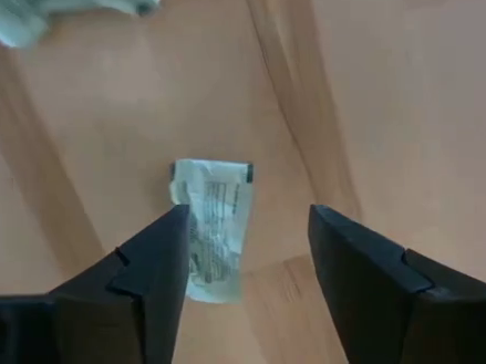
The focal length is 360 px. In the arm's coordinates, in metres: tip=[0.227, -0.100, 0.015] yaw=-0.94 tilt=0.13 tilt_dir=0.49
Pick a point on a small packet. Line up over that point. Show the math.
Small packet: at (212, 183)
Spot straight below the gripper: (251, 198)
Gap right in the image ≈ -0.015 m
Gap up in the image ≈ 0.007 m
Image right, in the arm's axes = (cos(yaw), sin(yaw)) = (cos(-0.94), sin(-0.94)) = (0.590, -0.808)
Image up, in the arm's axes = (-sin(yaw), cos(yaw)) = (0.808, 0.590)
Move = gap right × image right + gap up × image up = -0.015 × (0.590, -0.808) + 0.007 × (0.808, 0.590) = (-0.003, 0.016) m
New position = tip + move = (0.227, -0.100) + (-0.003, 0.016) = (0.224, -0.084) m
Length of the move = √((-0.003)² + 0.016²) = 0.016 m
Lined up already (within 0.02 m)? 0.016 < 0.02, so yes
